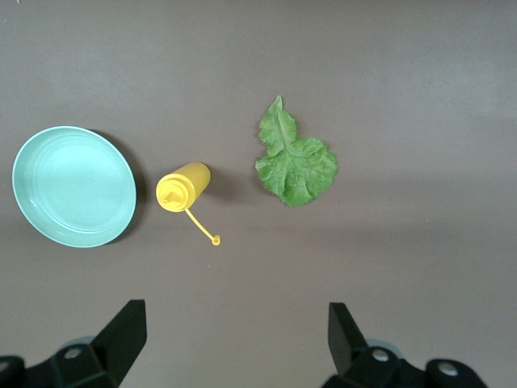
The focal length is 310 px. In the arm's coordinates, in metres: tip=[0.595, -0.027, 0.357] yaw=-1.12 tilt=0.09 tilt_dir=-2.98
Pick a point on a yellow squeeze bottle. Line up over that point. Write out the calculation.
Yellow squeeze bottle: pixel (180, 187)
Spot straight below the gripper: (257, 186)
Gap right in the image: about -0.085 m
Gap up in the image: about 0.026 m
Image right, in the arm's axes = (cos(yaw), sin(yaw)) = (cos(-1.12), sin(-1.12)) = (0.436, -0.900)
Image up, in the arm's axes = (-sin(yaw), cos(yaw)) = (0.900, 0.436)
Move = gap right * image right + gap up * image up = -0.085 * (0.436, -0.900) + 0.026 * (0.900, 0.436) = (-0.014, 0.088) m
New position = tip + move = (0.595, -0.027) + (-0.014, 0.088) = (0.581, 0.061) m
Length of the move = sqrt((-0.014)^2 + 0.088^2) = 0.089 m
Already lined up (within 0.02 m)? 0.089 >= 0.02, so no
